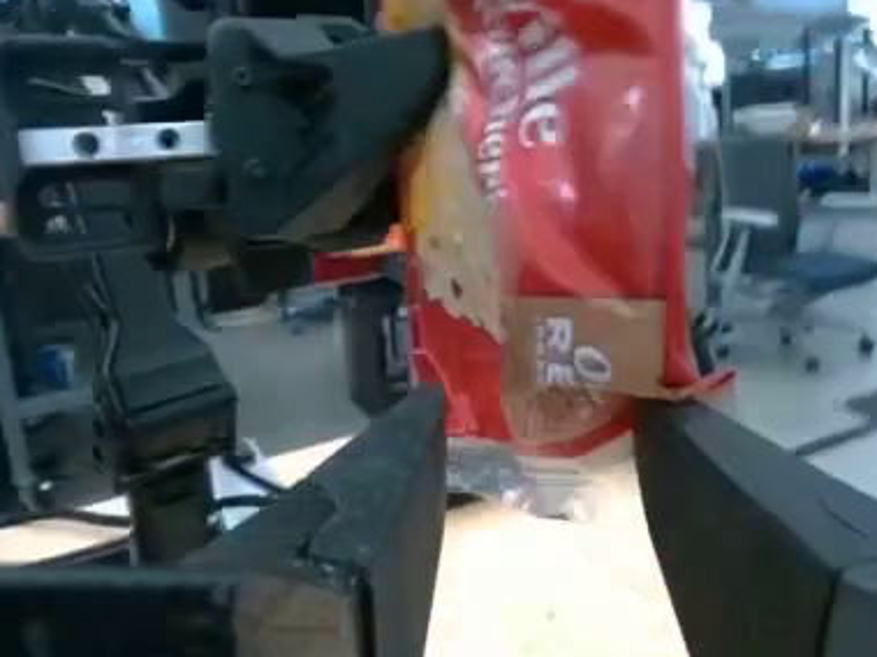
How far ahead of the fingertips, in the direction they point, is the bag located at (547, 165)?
1.0 centimetres

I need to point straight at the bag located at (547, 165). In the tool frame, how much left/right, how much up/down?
right by 0.1 centimetres, up by 3.4 centimetres

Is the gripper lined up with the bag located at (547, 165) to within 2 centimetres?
nope

